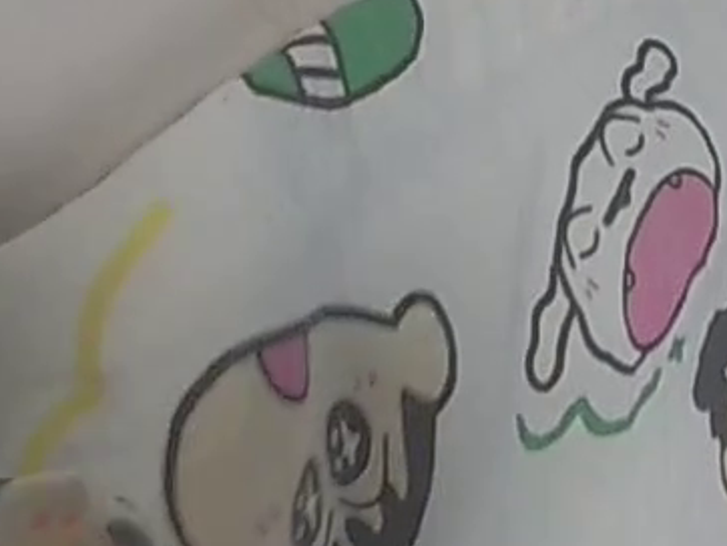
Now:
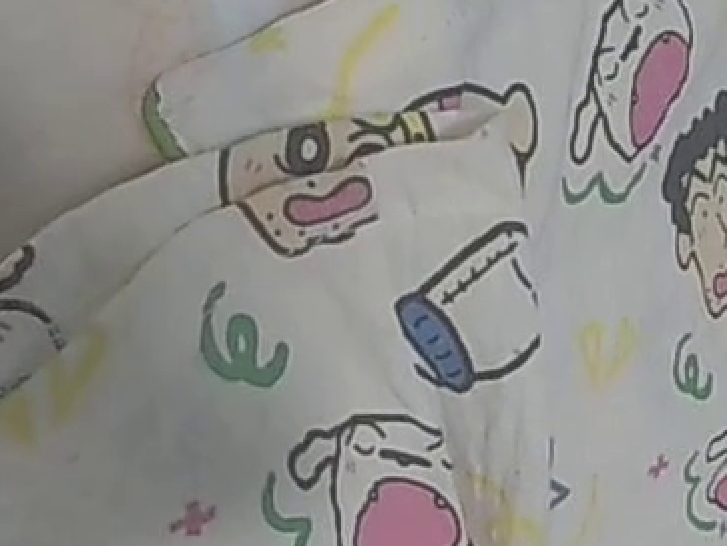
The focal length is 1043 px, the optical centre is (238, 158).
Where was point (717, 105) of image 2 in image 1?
out of view
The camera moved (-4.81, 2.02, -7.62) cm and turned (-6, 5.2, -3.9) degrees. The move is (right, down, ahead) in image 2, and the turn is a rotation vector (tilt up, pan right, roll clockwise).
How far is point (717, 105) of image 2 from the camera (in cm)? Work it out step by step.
Match in image 1: out of view, so can't triangulate
Depth ≈ 27.2 cm
